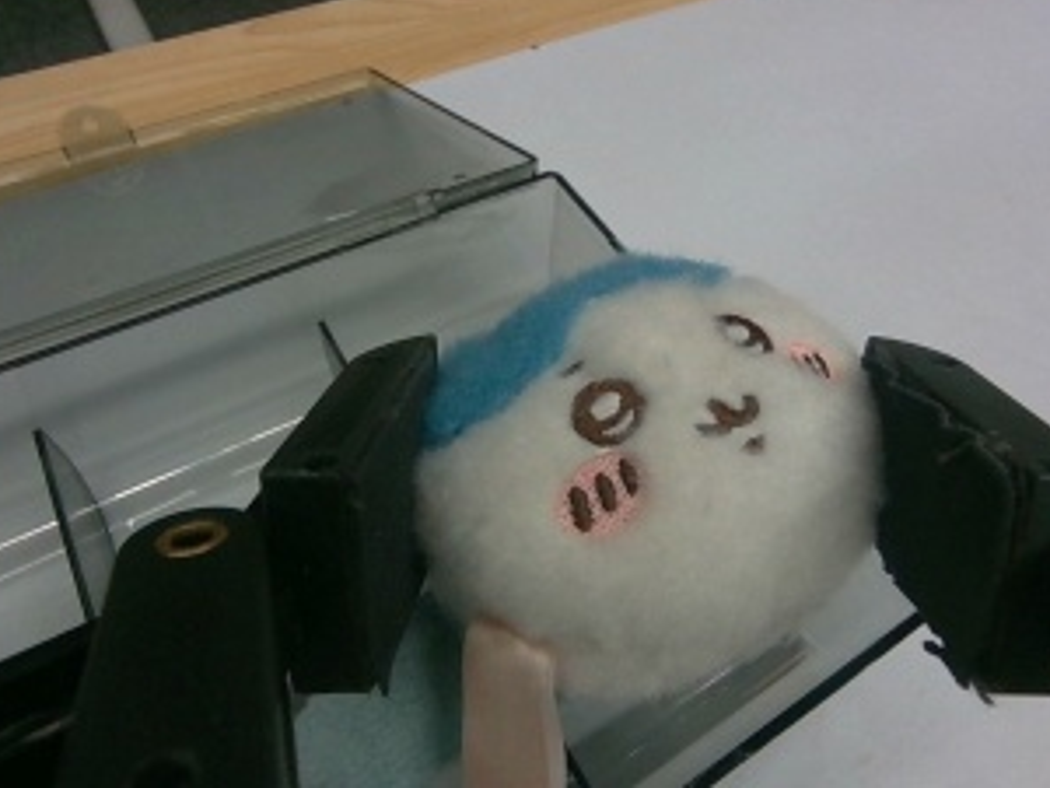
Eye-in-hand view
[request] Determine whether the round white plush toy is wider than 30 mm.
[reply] Yes.
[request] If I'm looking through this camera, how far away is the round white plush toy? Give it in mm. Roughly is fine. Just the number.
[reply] 72
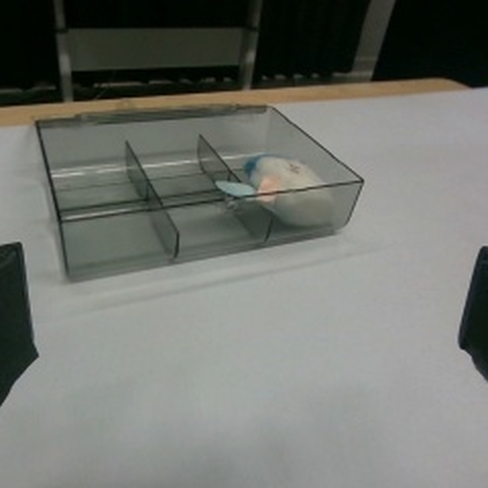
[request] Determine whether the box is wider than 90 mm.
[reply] Yes.
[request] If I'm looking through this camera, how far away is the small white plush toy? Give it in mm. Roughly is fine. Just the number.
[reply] 268
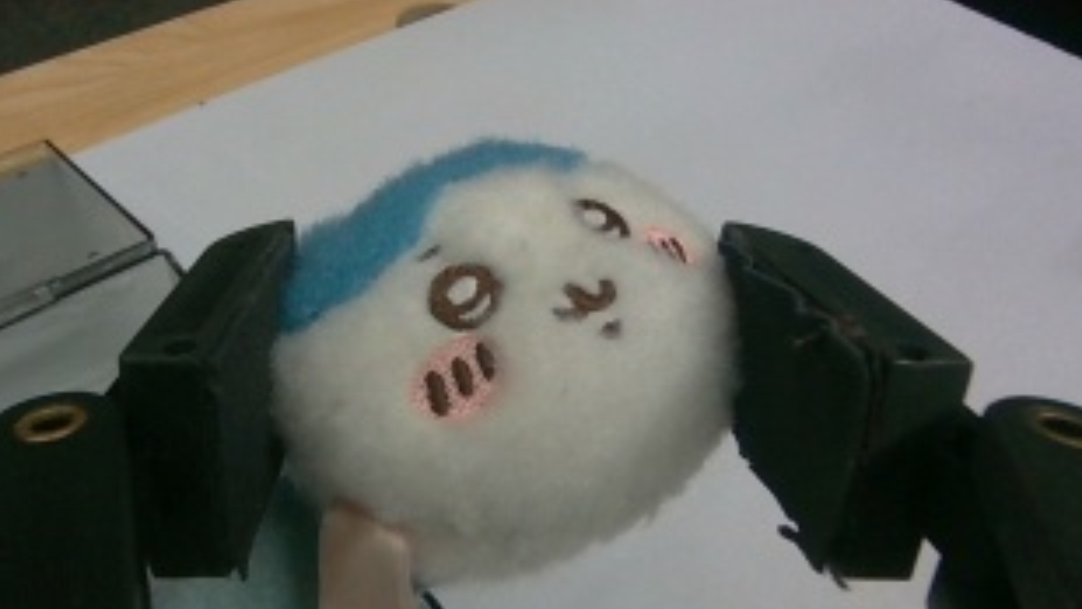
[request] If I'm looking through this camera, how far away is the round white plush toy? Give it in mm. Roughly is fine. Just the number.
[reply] 71
